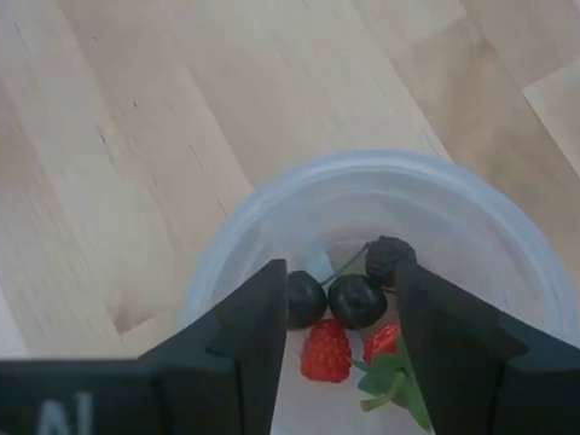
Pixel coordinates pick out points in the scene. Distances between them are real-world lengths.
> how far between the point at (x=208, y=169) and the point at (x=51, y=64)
0.112 metres
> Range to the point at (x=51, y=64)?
0.224 metres
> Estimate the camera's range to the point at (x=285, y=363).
0.184 metres
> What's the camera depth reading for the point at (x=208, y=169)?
0.204 metres
